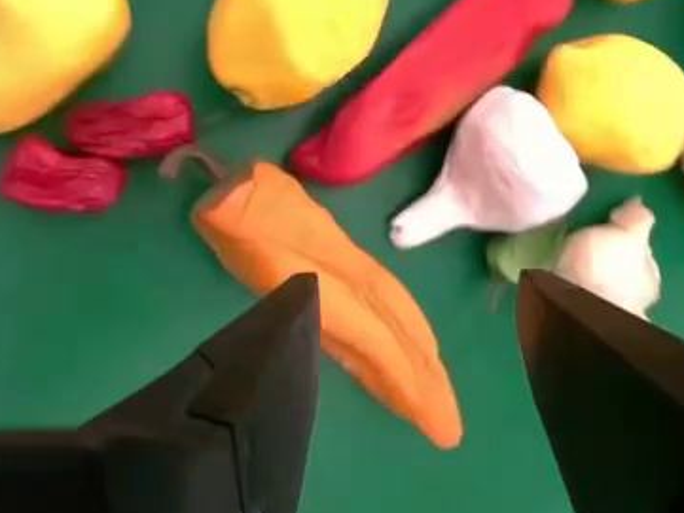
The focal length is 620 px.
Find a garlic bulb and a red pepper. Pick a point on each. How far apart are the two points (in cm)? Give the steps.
Garlic bulb: pixel (497, 167), depth ≈ 22.8 cm
Red pepper: pixel (434, 65), depth ≈ 22.4 cm
Gap across the image ≈ 4.4 cm
Depth gap = 22.8 - 22.4 = 0.4 cm
Total distance = √(gap across the image² + depth gap²) = √(4.4² + 0.4²) = 4.4 cm
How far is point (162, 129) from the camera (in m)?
0.198
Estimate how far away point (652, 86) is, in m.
0.241
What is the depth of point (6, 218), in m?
0.204
